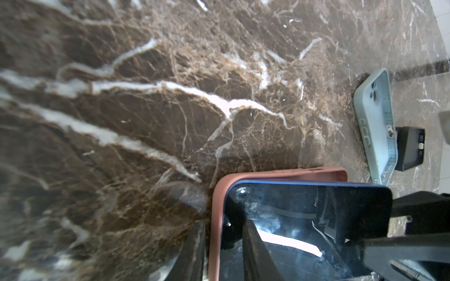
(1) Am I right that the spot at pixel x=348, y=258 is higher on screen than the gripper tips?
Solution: No.
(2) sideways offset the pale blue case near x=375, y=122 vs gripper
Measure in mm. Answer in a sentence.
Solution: I'd say 218 millimetres right.
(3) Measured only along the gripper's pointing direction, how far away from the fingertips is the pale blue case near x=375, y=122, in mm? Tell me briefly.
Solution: Around 145 millimetres to go.
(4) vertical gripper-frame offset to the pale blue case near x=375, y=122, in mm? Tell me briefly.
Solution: About 10 millimetres up.
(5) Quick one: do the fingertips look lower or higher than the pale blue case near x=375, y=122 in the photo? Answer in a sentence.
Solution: In the photo, the fingertips appear lower than the pale blue case near x=375, y=122.
